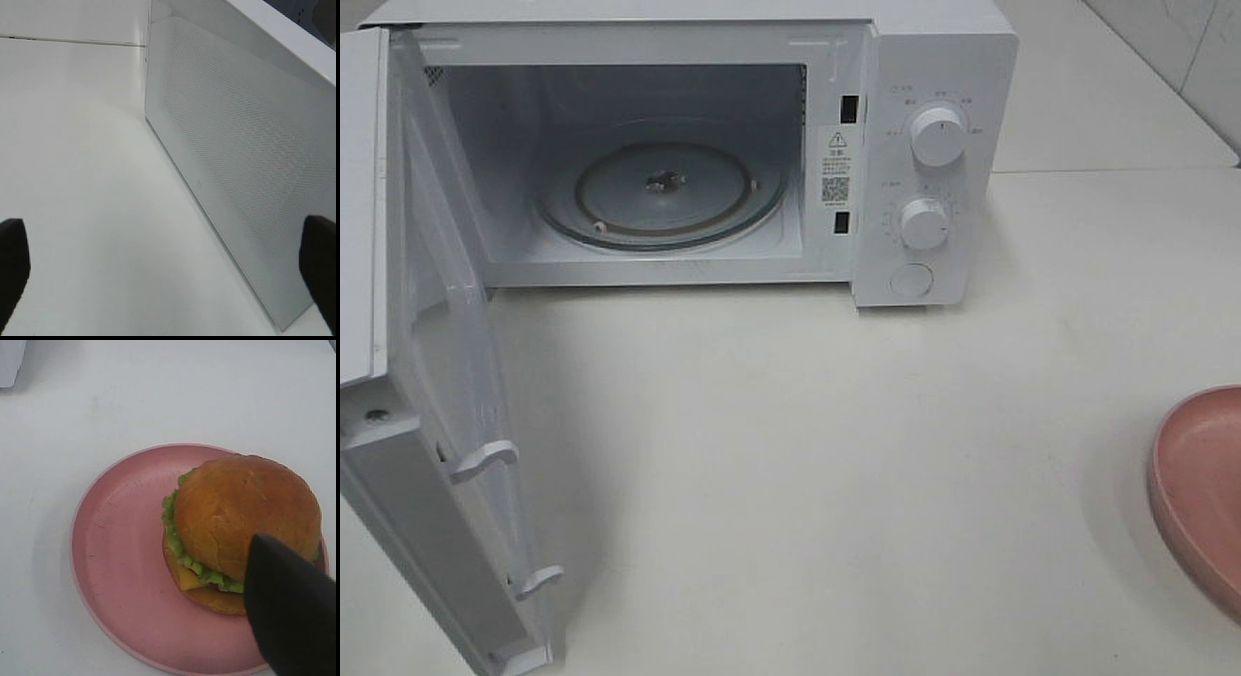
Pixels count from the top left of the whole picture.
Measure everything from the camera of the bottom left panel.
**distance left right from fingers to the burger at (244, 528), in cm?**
Right 8.5 cm

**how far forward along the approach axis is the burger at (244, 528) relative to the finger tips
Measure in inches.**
5.8 in

